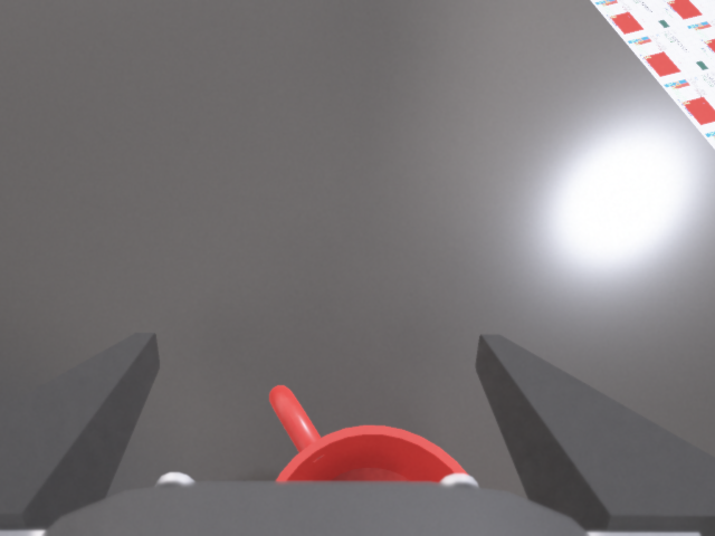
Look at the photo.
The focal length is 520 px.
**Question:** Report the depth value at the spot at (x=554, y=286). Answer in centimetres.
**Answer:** about 31.7 centimetres

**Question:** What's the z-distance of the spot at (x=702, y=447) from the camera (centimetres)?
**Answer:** about 27.4 centimetres

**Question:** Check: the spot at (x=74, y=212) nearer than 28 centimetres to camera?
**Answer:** no

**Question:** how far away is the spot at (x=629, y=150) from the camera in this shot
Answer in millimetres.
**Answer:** about 364 millimetres

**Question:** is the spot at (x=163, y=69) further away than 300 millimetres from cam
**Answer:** yes

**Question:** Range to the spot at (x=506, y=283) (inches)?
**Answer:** about 12.5 inches

